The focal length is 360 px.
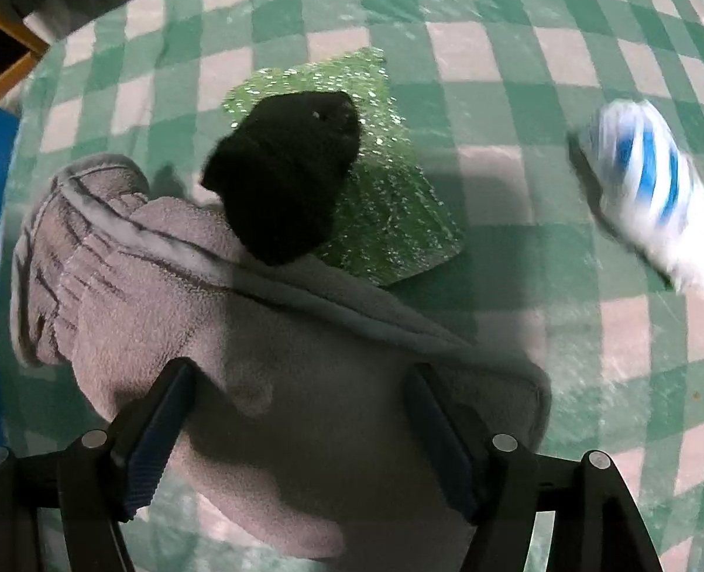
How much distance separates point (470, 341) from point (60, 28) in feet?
2.552

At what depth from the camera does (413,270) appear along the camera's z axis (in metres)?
0.139

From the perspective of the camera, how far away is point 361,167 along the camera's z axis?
0.472 feet

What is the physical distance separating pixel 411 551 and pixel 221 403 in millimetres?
92

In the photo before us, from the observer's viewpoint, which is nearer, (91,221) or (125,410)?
(125,410)

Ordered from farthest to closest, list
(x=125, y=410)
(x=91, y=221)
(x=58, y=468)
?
1. (x=91, y=221)
2. (x=125, y=410)
3. (x=58, y=468)

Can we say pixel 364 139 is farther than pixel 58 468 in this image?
Yes

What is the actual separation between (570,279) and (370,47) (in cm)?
13.7

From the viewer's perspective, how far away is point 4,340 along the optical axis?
0.144m

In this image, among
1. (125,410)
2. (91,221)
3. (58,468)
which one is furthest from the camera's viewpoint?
(91,221)

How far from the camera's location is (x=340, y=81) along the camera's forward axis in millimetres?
146

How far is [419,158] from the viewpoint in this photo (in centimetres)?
14.2

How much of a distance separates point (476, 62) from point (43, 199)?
7.71 inches

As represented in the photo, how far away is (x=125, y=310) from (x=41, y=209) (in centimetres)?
5.7

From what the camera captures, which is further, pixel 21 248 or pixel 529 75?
pixel 529 75

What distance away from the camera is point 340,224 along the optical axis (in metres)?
0.143

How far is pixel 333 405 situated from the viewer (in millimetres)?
107

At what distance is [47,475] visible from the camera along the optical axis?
5.2 cm

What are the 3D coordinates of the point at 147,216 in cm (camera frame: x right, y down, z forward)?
(-6.9, -2.4, 10.7)

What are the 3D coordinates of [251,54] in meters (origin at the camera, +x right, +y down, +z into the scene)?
(-0.046, -0.117, 0.150)

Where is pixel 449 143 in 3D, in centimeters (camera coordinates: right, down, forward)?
(4.3, -5.9, 14.1)

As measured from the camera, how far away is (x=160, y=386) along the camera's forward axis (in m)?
0.087

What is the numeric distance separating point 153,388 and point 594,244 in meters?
0.173
